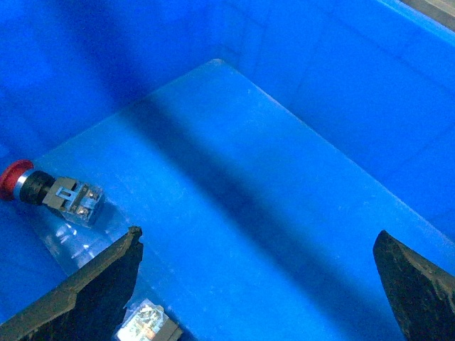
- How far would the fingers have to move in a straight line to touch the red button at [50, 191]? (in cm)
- About 22.3 centimeters.
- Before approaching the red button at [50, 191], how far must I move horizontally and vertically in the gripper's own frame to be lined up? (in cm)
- Left 17.1 centimeters, down 6.3 centimeters.
